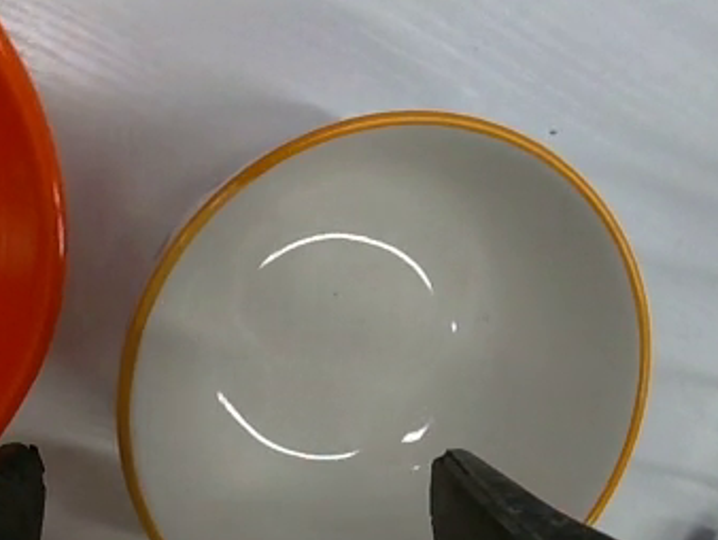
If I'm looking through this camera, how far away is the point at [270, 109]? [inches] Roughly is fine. The point at [270, 109] sits about 8 inches away.
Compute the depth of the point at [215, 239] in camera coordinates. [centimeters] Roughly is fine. I'd say 20 centimeters.
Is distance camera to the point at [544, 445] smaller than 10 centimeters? No.
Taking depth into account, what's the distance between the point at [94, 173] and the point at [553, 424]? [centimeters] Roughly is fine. ~12 centimeters
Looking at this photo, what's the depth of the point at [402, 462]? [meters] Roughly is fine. It's roughly 0.22 meters from the lens.
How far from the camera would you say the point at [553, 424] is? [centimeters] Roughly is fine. Approximately 20 centimeters.
